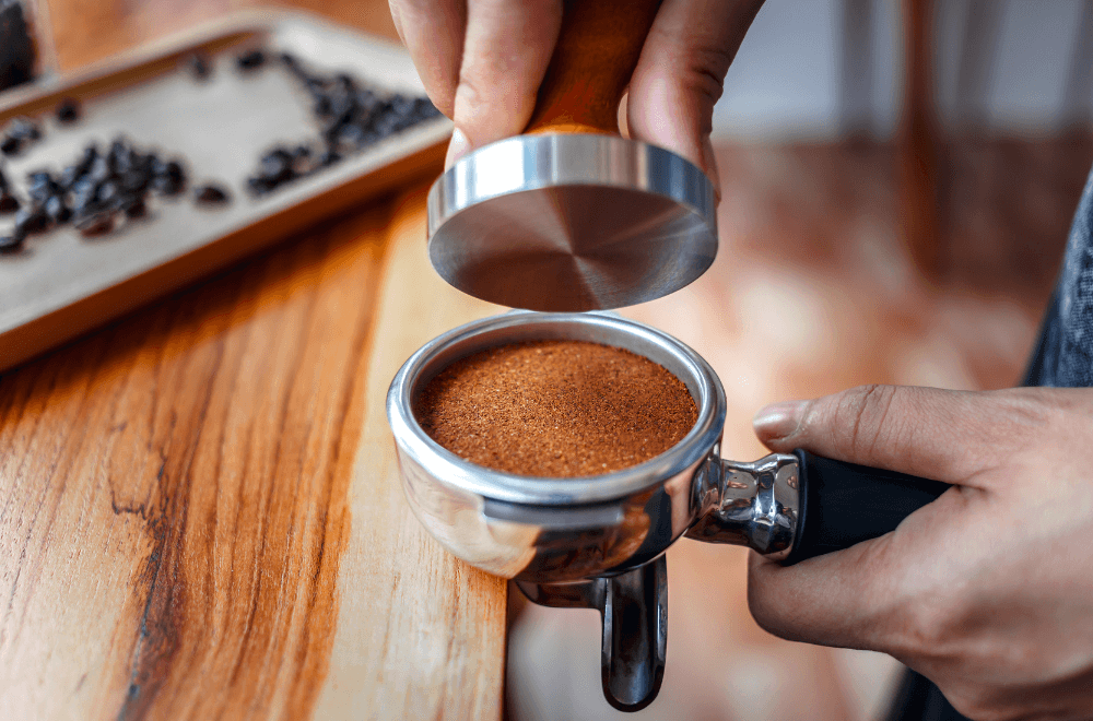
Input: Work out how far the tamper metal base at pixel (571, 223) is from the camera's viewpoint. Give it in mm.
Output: approximately 214 mm
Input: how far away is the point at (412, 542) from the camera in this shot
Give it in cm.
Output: approximately 24.4 cm
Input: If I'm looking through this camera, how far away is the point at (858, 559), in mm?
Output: approximately 236 mm
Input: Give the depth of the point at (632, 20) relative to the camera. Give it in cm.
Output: approximately 23.5 cm
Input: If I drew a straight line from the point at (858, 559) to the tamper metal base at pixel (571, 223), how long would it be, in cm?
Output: approximately 9.8 cm
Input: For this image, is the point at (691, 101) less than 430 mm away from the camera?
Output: yes
